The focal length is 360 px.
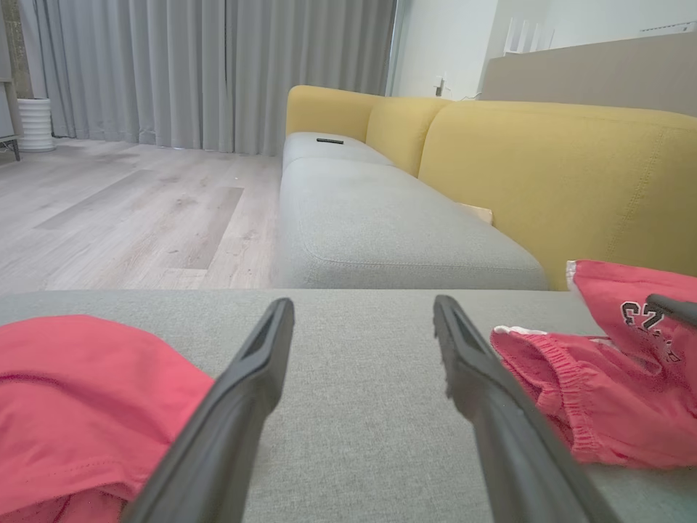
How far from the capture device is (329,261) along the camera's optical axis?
2.163 ft

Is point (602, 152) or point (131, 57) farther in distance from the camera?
point (131, 57)

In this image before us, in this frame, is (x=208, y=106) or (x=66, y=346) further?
(x=208, y=106)

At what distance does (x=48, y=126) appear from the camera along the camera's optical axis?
102.93 inches

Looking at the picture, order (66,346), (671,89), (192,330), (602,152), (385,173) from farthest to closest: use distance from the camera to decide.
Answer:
(385,173)
(671,89)
(602,152)
(192,330)
(66,346)

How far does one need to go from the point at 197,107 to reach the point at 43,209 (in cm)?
209.7

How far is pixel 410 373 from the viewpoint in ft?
1.027

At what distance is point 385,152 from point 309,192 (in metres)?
1.304

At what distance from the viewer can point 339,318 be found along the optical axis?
1.291 feet

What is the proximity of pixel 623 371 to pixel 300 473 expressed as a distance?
25.8 cm

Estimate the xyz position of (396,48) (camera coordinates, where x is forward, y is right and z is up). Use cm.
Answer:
(321.4, 42.8, 191.0)

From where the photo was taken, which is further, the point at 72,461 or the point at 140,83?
the point at 140,83

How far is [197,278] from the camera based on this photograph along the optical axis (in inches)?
46.94

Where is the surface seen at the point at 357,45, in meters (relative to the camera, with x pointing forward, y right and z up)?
(3.336, 0.086, 2.001)

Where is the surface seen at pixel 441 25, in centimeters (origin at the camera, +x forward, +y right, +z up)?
(225.4, 59.1, 149.7)

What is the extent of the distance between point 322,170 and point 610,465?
45.19 inches

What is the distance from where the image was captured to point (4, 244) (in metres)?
1.251

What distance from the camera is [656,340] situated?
267mm

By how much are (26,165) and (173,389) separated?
282.4cm

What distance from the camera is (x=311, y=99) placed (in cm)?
269.6

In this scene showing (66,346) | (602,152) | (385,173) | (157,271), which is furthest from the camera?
(385,173)

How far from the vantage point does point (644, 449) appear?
0.762 feet

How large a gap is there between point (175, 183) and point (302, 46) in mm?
1908
